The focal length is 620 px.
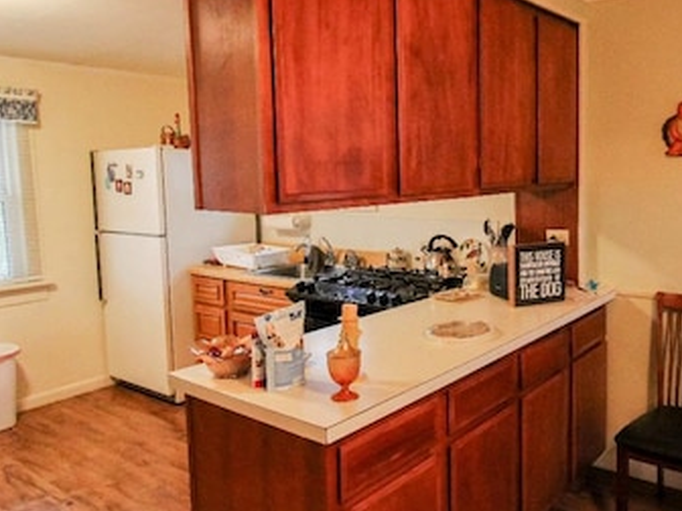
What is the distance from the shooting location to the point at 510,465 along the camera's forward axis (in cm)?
222

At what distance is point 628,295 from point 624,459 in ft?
2.82

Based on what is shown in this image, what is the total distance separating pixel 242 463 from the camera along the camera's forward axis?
1787 millimetres

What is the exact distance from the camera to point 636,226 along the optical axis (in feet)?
9.27

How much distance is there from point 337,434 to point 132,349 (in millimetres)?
3385

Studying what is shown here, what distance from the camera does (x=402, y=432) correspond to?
1748 mm

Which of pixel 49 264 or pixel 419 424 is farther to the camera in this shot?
pixel 49 264

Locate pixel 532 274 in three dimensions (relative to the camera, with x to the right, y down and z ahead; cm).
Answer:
(85, 8, 265)

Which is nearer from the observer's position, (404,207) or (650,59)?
(650,59)

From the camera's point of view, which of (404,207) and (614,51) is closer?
(614,51)

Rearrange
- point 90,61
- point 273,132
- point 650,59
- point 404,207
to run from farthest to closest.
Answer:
point 90,61 > point 404,207 > point 650,59 > point 273,132

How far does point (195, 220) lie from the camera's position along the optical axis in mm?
4419

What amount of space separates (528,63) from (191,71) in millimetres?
1437

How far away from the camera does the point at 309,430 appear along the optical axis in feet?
5.04

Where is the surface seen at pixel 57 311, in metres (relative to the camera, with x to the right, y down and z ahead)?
(-1.91, 0.38, 4.65)

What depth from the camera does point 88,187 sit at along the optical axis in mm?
4751

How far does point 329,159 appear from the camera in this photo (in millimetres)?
1776

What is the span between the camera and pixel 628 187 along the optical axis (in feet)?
9.31

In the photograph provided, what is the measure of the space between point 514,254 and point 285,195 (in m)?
1.31

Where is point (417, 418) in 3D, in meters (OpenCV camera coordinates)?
(0.23, 0.47, 1.79)

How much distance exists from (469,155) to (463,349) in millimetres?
731

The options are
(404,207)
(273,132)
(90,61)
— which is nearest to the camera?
(273,132)

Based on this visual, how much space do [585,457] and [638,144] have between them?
1500 millimetres
